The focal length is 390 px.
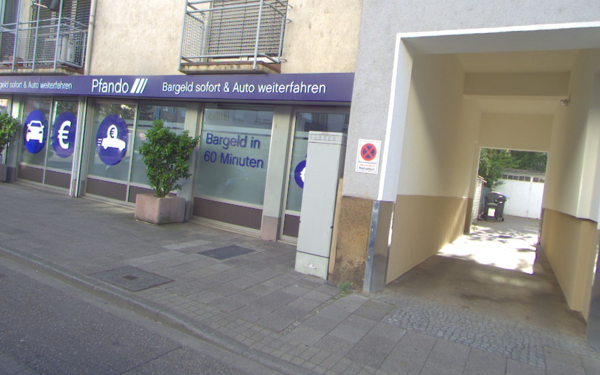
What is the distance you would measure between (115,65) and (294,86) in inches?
213

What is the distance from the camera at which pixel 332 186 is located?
5.18 metres

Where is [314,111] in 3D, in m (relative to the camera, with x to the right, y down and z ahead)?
(0.26, -1.30, 6.98)

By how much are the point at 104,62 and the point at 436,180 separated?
8.31 m

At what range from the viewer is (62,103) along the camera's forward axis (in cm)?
1254

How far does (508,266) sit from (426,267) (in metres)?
2.37

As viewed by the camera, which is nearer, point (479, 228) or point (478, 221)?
point (479, 228)

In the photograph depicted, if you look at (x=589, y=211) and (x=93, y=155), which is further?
(x=93, y=155)

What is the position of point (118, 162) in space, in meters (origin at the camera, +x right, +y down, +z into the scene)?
(-4.32, -0.58, 9.59)

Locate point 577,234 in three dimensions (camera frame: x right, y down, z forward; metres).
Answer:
(4.06, 0.66, 5.59)

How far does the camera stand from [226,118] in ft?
29.6

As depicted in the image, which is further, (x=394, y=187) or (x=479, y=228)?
(x=479, y=228)

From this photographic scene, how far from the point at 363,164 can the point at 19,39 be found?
466 inches

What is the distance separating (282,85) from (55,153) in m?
7.58

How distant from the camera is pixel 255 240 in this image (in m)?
7.25

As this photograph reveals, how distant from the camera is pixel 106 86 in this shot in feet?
29.5

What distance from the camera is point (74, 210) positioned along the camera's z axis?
8.50 m

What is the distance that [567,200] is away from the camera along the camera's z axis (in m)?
6.57

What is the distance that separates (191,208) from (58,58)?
529cm

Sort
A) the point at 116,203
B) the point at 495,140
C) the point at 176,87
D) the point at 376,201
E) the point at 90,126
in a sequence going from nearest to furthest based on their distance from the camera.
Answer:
the point at 376,201 < the point at 176,87 < the point at 116,203 < the point at 90,126 < the point at 495,140

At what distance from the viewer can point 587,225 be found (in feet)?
16.8

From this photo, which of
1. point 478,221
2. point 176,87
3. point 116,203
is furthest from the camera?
point 478,221

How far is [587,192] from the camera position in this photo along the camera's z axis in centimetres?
507
